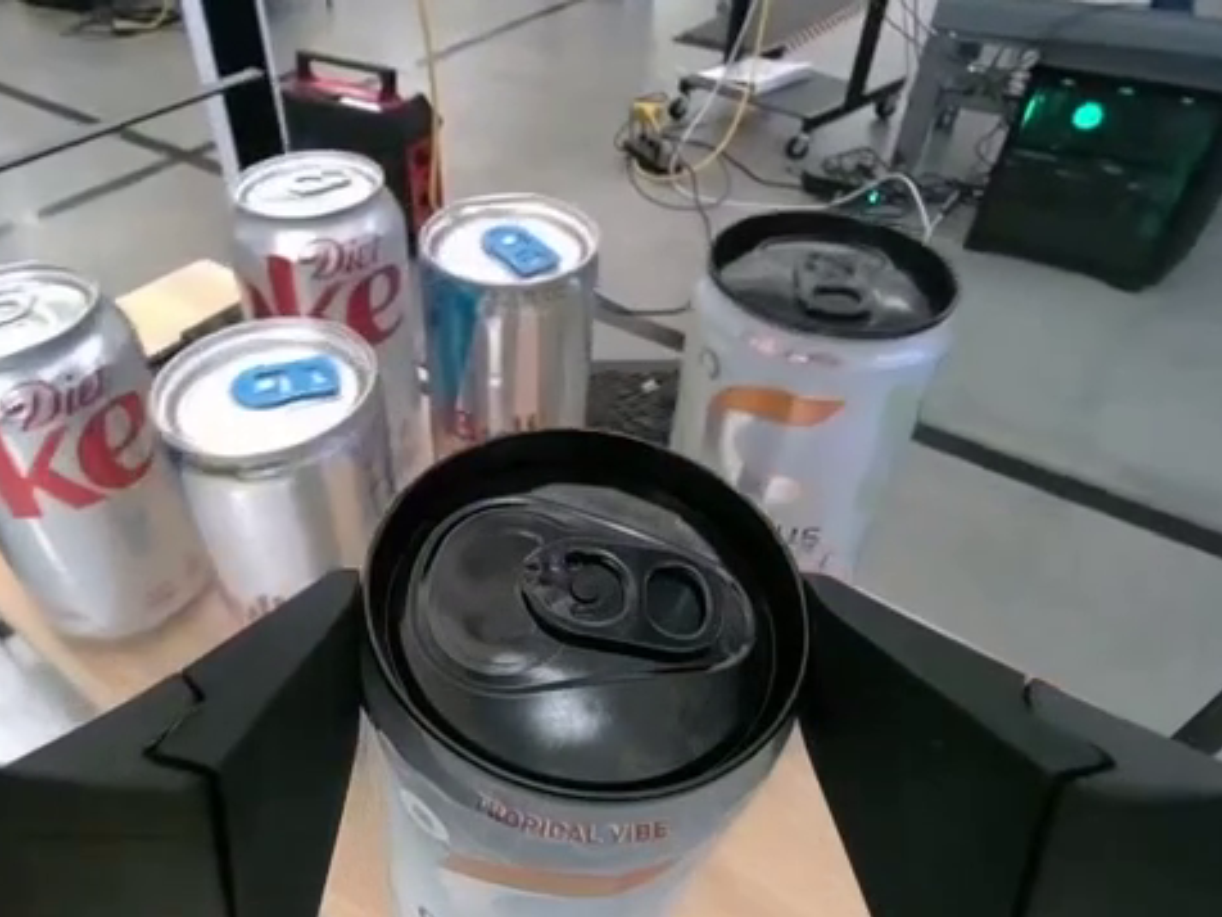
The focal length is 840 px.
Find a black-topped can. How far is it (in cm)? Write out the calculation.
Pixel: (589, 640)
Edge pixels: (365, 678), (799, 678)
Size in the image = 799 − 365 = 434 px
Real size ≈ 5.0 cm
Depth = focal length × real size ÷ size in the image = 840 × 5.0 ÷ 434 = 9.7 cm
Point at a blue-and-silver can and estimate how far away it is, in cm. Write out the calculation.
Pixel: (504, 245)
Edge pixels: (426, 328), (592, 316)
Size in the image = √((592 − 426)² + (328 − 316)²) = 166 px
Real size ≈ 4.9 cm
Depth = focal length × real size ÷ size in the image = 840 × 4.9 ÷ 166 = 24.8 cm
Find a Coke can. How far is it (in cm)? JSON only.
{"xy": [24, 376], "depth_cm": 23.2}
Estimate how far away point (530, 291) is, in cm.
23.3
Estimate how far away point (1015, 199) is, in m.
2.387
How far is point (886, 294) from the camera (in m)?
0.185
